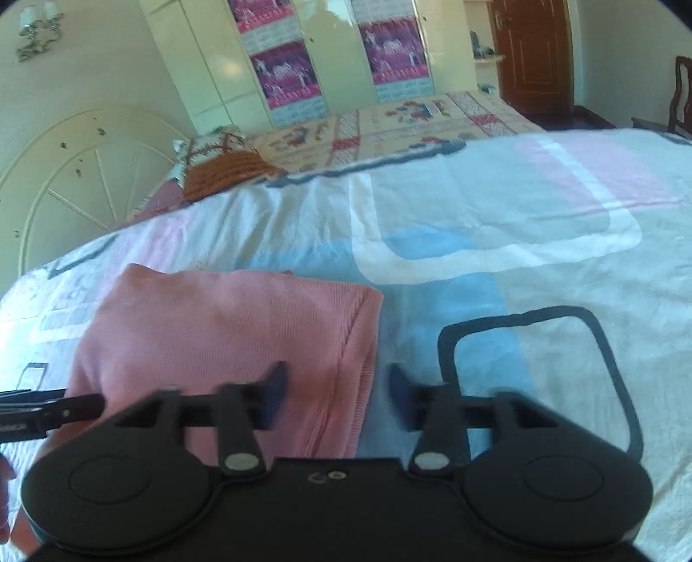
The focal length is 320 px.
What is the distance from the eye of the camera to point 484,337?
0.169 metres

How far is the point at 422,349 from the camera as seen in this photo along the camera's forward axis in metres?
0.178

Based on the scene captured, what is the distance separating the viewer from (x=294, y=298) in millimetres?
193

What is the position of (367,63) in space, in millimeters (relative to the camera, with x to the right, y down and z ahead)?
(185, -1544, 1734)

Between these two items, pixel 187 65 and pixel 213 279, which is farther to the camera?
pixel 187 65

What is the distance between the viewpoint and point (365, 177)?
322 millimetres

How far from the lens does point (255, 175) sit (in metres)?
1.164

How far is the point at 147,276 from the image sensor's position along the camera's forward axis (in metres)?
0.225

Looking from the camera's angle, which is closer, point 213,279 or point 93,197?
point 213,279

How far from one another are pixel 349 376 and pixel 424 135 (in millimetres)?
1179

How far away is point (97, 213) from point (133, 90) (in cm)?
89.8

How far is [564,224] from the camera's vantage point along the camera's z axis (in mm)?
203

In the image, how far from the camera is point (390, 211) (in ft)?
0.891

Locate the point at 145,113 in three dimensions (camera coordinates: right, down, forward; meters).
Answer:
(-1.187, -1.117, 1.469)

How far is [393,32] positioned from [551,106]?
172.4cm

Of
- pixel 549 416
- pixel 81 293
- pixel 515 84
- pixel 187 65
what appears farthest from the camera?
pixel 515 84

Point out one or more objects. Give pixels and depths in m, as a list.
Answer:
- white headboard (81,173): 1.038 m

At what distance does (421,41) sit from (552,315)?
226.4cm
